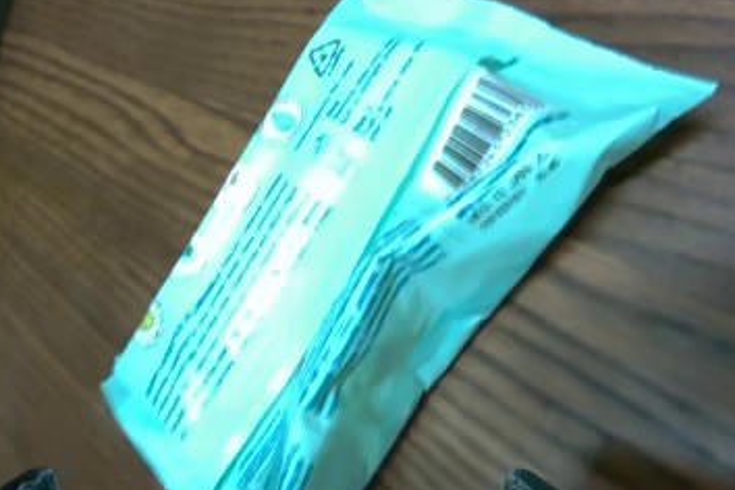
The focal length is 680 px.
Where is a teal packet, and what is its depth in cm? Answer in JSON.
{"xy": [449, 127], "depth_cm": 12.8}
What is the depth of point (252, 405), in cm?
14.2
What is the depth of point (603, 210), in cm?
13.2
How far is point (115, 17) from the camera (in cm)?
25.0
